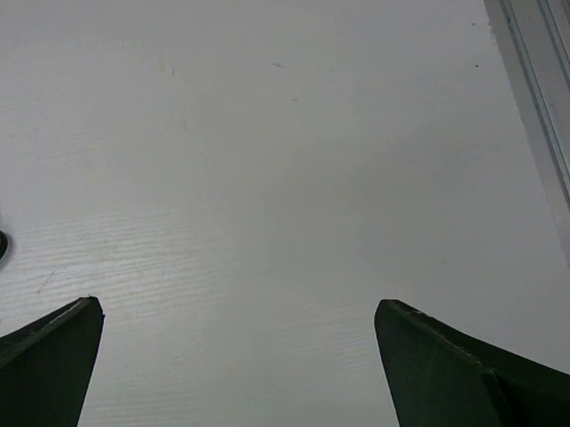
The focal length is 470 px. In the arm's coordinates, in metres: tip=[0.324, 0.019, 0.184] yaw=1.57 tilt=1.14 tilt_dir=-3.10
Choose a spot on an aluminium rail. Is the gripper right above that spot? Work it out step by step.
Aluminium rail: pixel (552, 139)
Where the gripper would land: (265, 346)
Gap right in the picture ~ 0.224 m
Gap up in the picture ~ 0.152 m
Picture right, in the arm's axes = (cos(yaw), sin(yaw)) = (cos(1.57), sin(1.57)) = (0.001, 1.000)
Picture up, in the arm's axes = (-sin(yaw), cos(yaw)) = (-1.000, 0.001)
Move = gap right * picture right + gap up * picture up = 0.224 * (0.001, 1.000) + 0.152 * (-1.000, 0.001) = (-0.152, 0.224) m
New position = tip + move = (0.324, 0.019) + (-0.152, 0.224) = (0.172, 0.243) m
Distance to move = sqrt((-0.152)**2 + 0.224**2) = 0.271 m
Lined up (within 0.02 m)? 0.271 >= 0.02, so no
